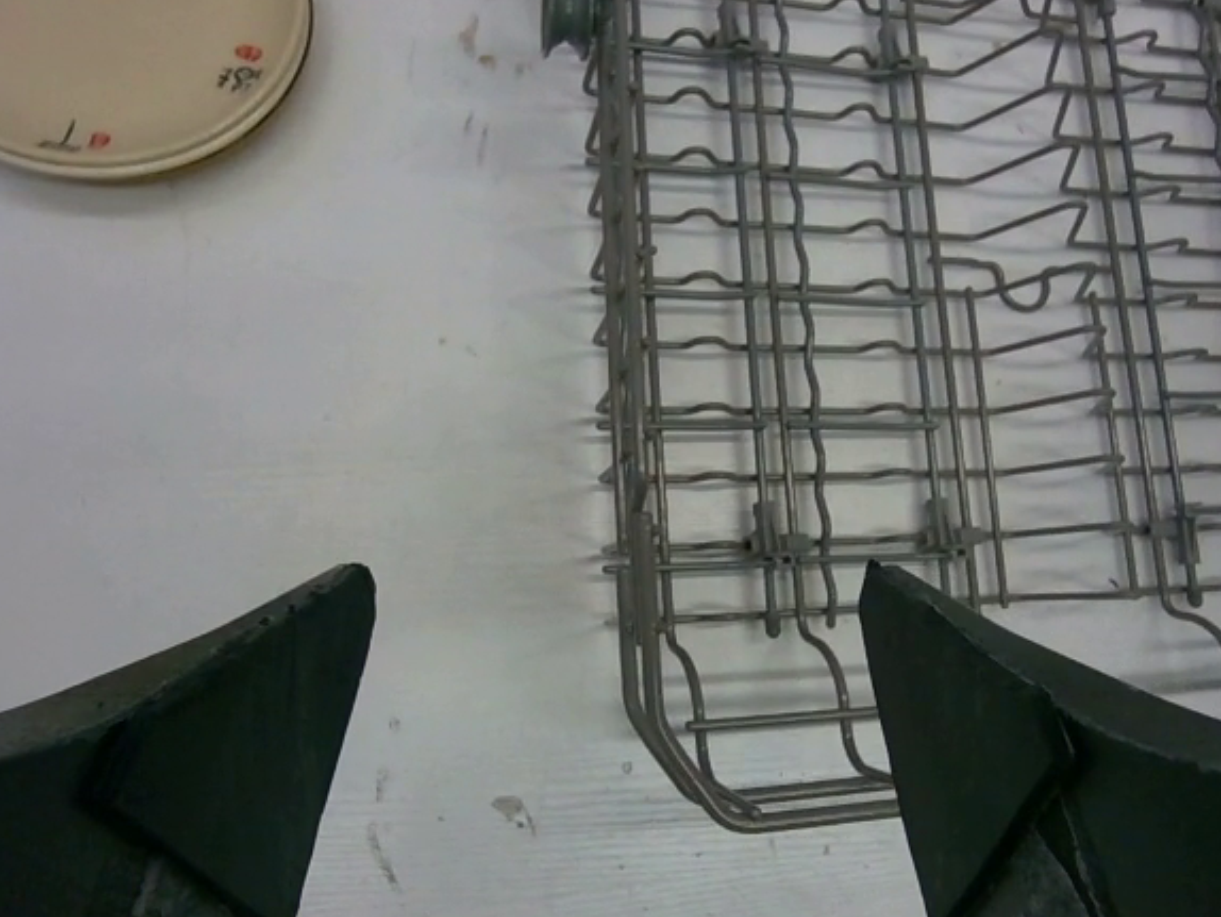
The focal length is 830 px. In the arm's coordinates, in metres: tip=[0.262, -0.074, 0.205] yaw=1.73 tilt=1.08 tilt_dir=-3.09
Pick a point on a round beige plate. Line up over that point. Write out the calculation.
Round beige plate: pixel (101, 75)
Spot straight below the gripper: (536, 654)
Gap right in the image: about -0.175 m
Gap up in the image: about 0.214 m
Image right, in the arm's axes = (cos(yaw), sin(yaw)) = (cos(1.73), sin(1.73)) = (-0.159, 0.987)
Image up, in the arm's axes = (-sin(yaw), cos(yaw)) = (-0.987, -0.159)
Move = gap right * image right + gap up * image up = -0.175 * (-0.159, 0.987) + 0.214 * (-0.987, -0.159) = (-0.183, -0.207) m
Target = tip + move = (0.262, -0.074) + (-0.183, -0.207) = (0.079, -0.281) m
Distance to move = sqrt((-0.183)^2 + (-0.207)^2) = 0.276 m
Lined up before the move (within 0.02 m)? 0.276 >= 0.02, so no
